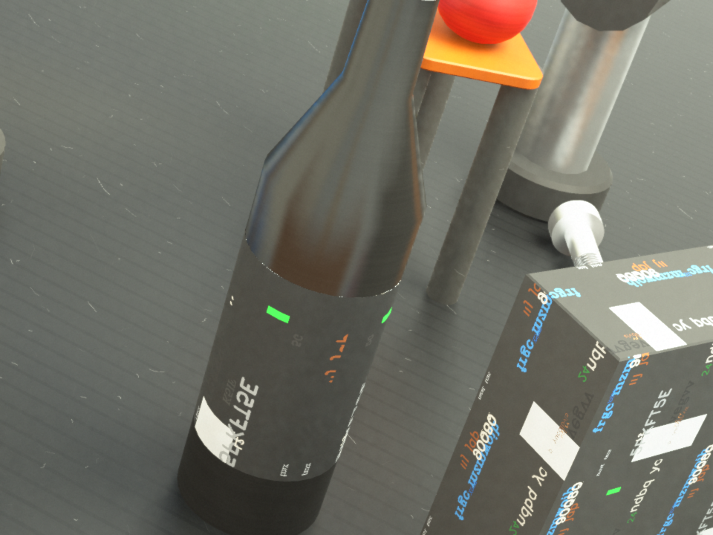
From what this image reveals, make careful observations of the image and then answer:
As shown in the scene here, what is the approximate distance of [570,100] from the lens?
105.7 centimetres

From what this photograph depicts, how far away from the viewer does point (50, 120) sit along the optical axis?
3.325 ft

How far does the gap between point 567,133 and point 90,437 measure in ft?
1.541

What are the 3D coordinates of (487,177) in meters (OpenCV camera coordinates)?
(0.081, -0.056, 0.905)

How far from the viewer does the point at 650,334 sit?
607 mm

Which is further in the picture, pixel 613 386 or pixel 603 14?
pixel 603 14

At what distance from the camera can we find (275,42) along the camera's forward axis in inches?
48.34

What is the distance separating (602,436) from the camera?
613mm

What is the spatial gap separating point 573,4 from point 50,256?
15.88 inches

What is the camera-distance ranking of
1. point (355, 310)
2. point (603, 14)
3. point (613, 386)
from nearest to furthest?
point (613, 386) < point (355, 310) < point (603, 14)

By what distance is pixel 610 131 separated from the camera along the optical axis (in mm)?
1267

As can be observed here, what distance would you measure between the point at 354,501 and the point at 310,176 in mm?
215

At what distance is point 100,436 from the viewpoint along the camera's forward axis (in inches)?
29.70

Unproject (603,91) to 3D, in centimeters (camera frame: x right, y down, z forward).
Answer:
(17.8, -12.7, 105.5)

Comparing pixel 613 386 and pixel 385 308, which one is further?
pixel 385 308

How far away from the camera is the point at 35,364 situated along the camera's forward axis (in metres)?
0.788

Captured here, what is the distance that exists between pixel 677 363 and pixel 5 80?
603 millimetres

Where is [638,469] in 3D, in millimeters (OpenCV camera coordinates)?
(126, 90, 650)

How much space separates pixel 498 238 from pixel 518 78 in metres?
0.211

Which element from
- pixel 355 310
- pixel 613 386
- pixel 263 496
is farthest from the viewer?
pixel 263 496

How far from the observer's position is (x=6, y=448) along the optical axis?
2.387 ft

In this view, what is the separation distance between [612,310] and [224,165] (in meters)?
0.468
